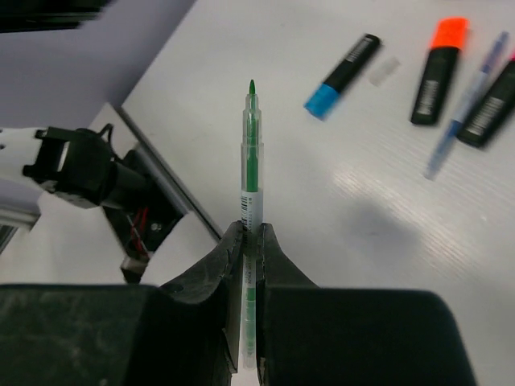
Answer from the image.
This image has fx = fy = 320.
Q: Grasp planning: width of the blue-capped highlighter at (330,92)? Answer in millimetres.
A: 23 millimetres
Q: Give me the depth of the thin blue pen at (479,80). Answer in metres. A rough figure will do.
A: 0.27 metres
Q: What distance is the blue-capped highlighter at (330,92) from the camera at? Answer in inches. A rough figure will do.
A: 13 inches
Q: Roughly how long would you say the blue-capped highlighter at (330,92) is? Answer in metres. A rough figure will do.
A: 0.11 metres
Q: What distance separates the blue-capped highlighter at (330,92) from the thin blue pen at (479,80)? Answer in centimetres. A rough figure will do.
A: 14 centimetres
